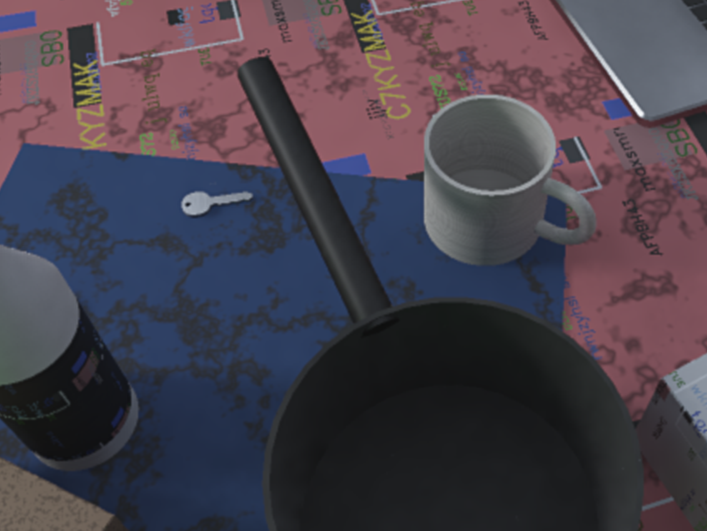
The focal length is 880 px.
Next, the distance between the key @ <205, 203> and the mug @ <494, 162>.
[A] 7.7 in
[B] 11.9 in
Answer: [A] 7.7 in
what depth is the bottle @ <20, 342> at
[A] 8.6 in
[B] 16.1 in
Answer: [B] 16.1 in
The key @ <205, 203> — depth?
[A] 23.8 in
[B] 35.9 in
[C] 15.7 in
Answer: [A] 23.8 in
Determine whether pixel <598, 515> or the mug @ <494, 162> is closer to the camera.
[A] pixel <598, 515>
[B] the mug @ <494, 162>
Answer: [A] pixel <598, 515>
